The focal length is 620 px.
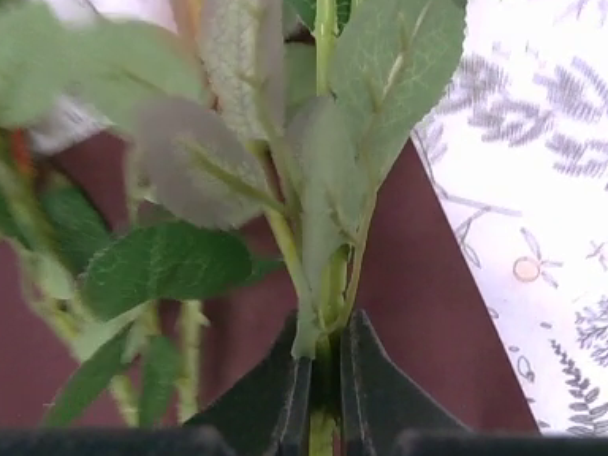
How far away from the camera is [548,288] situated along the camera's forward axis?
0.672 feet

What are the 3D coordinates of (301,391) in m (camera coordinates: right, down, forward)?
(0.000, 0.025, 0.093)

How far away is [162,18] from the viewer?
22.7 centimetres

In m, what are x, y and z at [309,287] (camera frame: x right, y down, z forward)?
(0.001, 0.012, 0.124)

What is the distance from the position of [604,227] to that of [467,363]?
6.4 cm

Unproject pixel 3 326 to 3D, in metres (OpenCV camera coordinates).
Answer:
(-0.111, 0.037, 0.235)

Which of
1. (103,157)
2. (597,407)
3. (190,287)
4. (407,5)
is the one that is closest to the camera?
(407,5)

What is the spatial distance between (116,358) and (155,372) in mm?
16

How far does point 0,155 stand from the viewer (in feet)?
0.671

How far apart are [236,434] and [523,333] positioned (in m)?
0.154

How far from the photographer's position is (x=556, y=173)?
8.06 inches

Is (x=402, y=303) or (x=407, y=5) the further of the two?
(x=402, y=303)

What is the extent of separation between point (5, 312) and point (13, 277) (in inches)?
0.53

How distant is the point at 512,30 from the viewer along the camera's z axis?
20.7cm

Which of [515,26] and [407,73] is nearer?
[407,73]

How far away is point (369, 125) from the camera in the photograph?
0.126 m

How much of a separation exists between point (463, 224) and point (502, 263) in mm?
19

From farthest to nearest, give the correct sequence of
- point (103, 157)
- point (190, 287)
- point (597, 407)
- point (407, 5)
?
1. point (103, 157)
2. point (597, 407)
3. point (190, 287)
4. point (407, 5)

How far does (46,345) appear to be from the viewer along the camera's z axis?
0.232 m

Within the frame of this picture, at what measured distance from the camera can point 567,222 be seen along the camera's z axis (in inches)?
8.03

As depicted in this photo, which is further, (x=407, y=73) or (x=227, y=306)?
(x=227, y=306)

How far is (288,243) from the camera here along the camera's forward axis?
0.125 meters

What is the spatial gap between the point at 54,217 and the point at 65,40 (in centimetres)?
5.9
